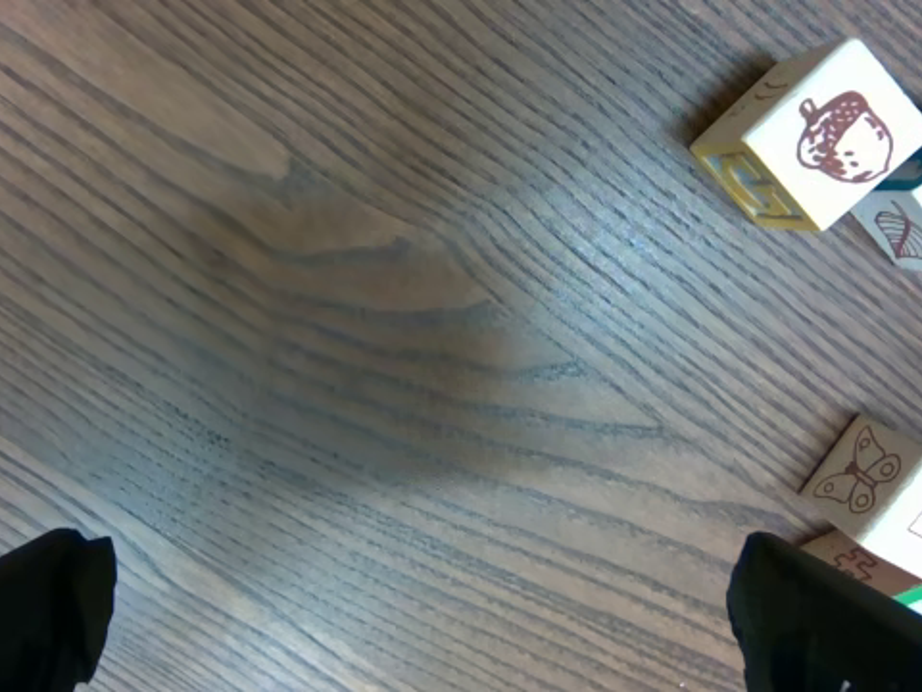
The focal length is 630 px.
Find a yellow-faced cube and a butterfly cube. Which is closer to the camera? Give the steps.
Yellow-faced cube: at (824, 127), depth ≈ 13.8 cm
Butterfly cube: at (915, 506), depth ≈ 15.9 cm
Compare the depths: 13.8 < 15.9
Closer to the camera: yellow-faced cube
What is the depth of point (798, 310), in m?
0.179
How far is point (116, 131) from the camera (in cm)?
17.2
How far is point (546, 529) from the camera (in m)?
0.196
